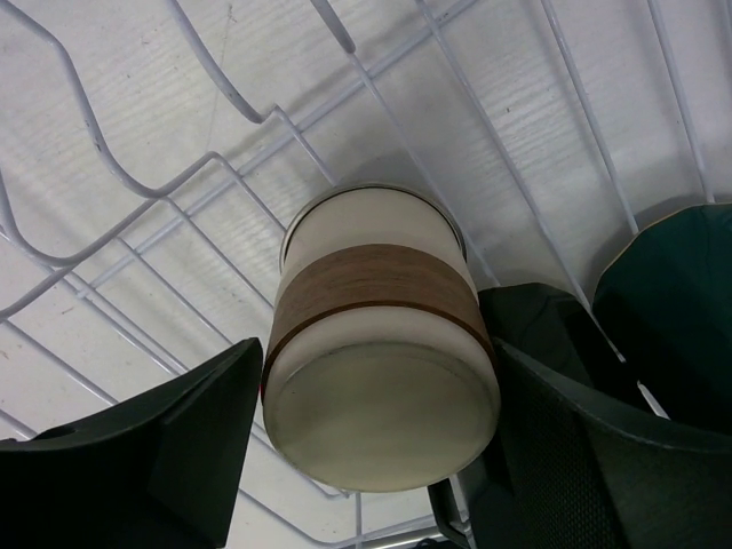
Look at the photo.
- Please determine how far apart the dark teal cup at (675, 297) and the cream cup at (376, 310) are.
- 11.9 centimeters
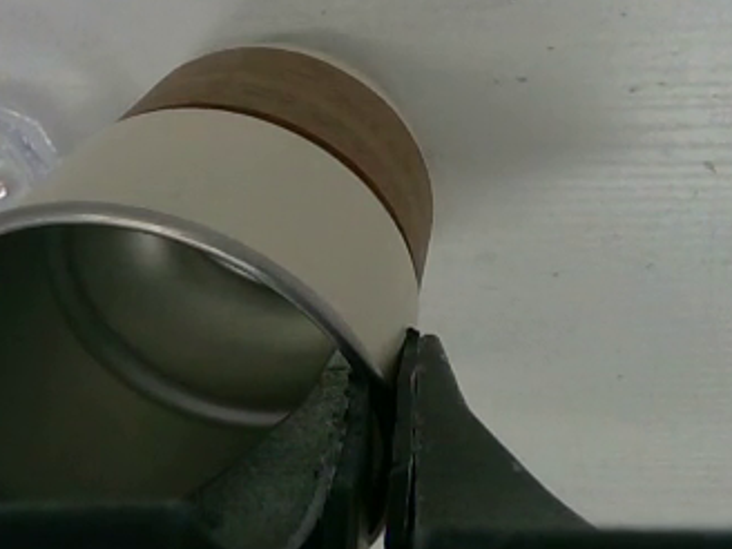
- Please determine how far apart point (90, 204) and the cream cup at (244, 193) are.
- 2.0 centimeters
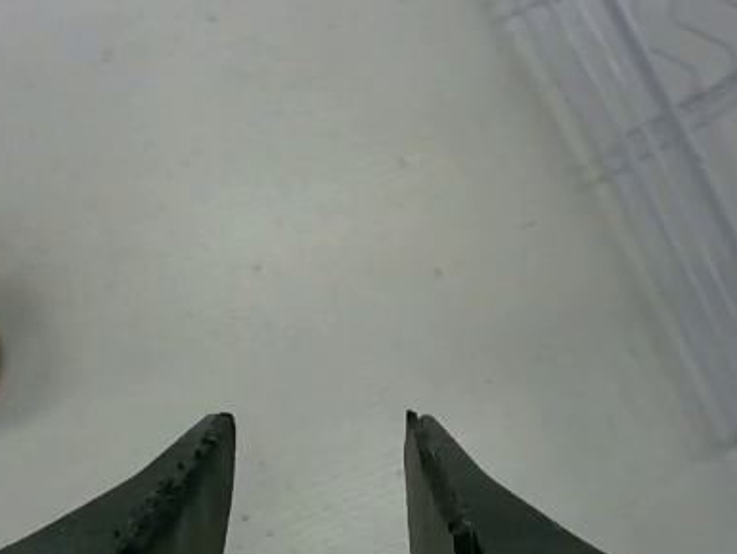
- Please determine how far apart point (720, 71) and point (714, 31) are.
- 2.6 centimeters
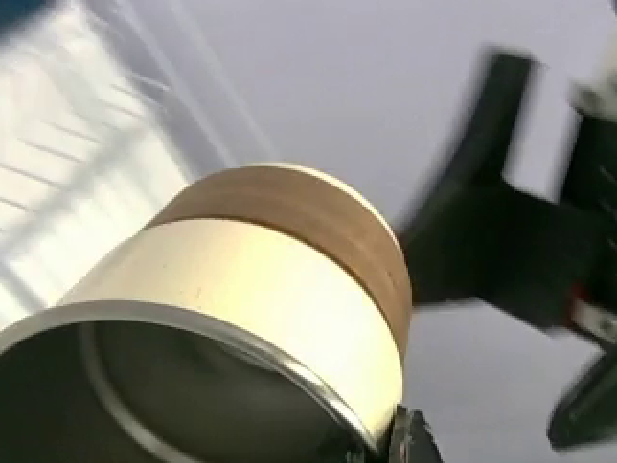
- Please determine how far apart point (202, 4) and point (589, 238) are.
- 52.8 centimeters
